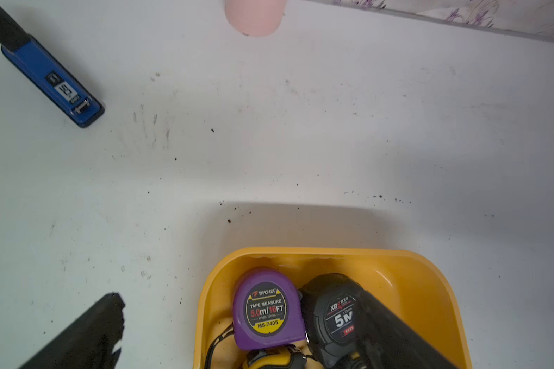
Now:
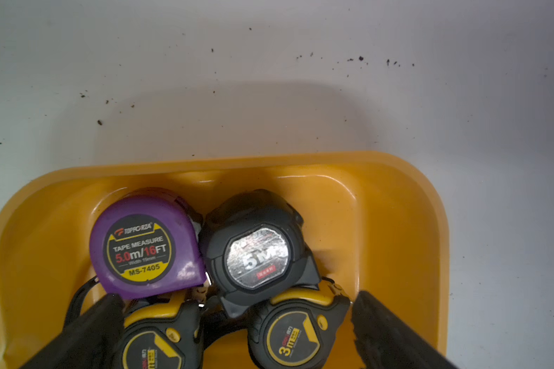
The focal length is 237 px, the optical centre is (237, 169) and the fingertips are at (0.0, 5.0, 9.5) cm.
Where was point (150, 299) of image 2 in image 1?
[268, 350]
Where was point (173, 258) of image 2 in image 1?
[286, 316]
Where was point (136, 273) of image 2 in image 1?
[262, 326]
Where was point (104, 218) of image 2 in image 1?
[246, 282]
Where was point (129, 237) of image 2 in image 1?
[260, 298]
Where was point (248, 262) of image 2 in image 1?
[338, 321]
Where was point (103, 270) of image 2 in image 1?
[242, 322]
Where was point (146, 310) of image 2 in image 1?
[266, 359]
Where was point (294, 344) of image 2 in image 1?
out of view
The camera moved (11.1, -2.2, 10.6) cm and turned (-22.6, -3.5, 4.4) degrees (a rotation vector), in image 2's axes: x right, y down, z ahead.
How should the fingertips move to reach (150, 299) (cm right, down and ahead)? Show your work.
In image 1: (268, 350)
Lens distortion: small
Corrected for the turn = (268, 350) rotated by (22.6, 3.5, -4.4) degrees = (284, 230)
Disparity in x = 284 - 150 = 134 px
Pixels from centre = 284 - 237 = 47 px
Depth = (focal length * move right - pixels from centre * move ahead) / disparity = (237 * 11.1 - 47 * 10.6) / 134 = (2630.7 - 498.2) / 134 = 2132.5 / 134 = 15.9 cm
Right of the camera ~ -5.8 cm
Down from the camera ~ 8.2 cm
From the fingertips = (right, down, depth) - fingertips = (-5.8, 8.2, 15.9) - (0.0, 5.0, 9.5) = (-5.8, 3.2, 6.4) cm
Between the fingers? no
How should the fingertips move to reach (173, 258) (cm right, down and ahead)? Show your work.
In image 1: (286, 316)
Lens distortion: small
Corrected for the turn = (286, 316) rotated by (22.6, 3.5, -4.4) degrees = (300, 205)
Disparity in x = 300 - 173 = 127 px
Pixels from centre = 300 - 237 = 63 px
Depth = (focal length * move right - pixels from centre * move ahead) / disparity = (237 * 11.1 - 63 * 10.6) / 127 = (2630.7 - 667.8) / 127 = 1962.9 / 127 = 15.5 cm
Right of the camera ~ -4.2 cm
Down from the camera ~ 5.4 cm
From the fingertips = (right, down, depth) - fingertips = (-4.2, 5.4, 15.5) - (0.0, 5.0, 9.5) = (-4.2, 0.4, 6.0) cm
Between the fingers? no
